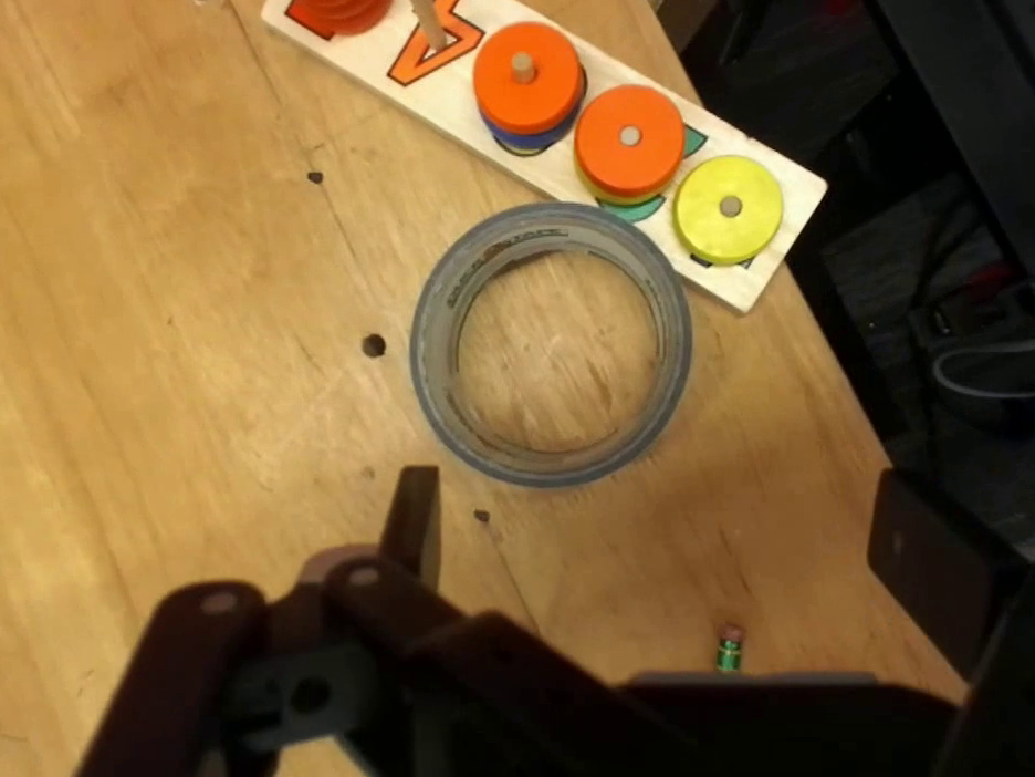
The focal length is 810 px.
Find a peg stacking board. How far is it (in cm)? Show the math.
Position in the image: (755, 194)
Edges: (502, 168), (580, 38)
Span in the image = √((580 − 502)² + (168 − 38)²) = 152 px
Real span ≈ 5.2 cm
Distance from the camera = focal length × real span ÷ span in the image = 810 × 5.2 ÷ 152 = 27.7 cm
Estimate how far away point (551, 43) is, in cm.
26.9
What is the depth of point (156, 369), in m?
0.323
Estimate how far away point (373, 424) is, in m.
0.313
